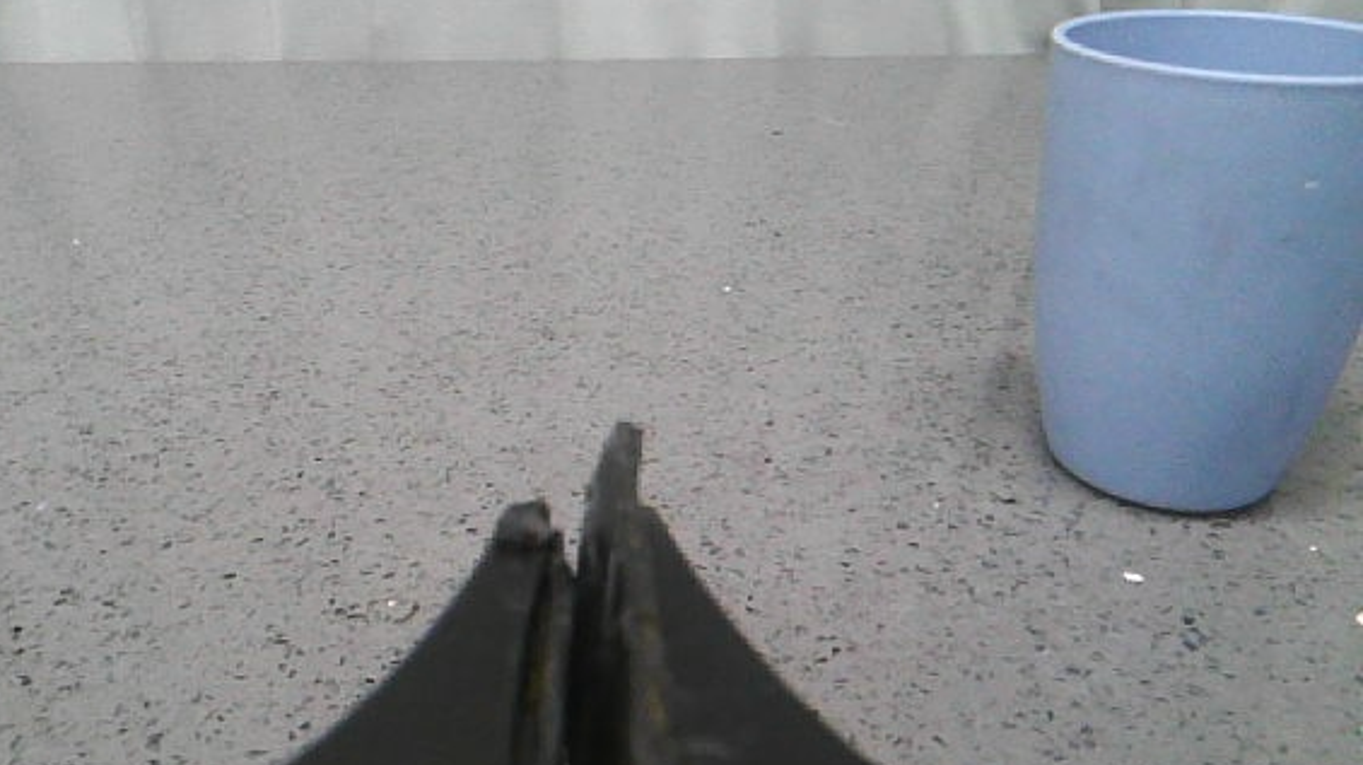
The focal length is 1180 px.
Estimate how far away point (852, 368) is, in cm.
35.3
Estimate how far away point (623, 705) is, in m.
0.086
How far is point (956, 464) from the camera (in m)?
0.302
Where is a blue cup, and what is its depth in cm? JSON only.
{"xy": [1200, 254], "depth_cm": 24.6}
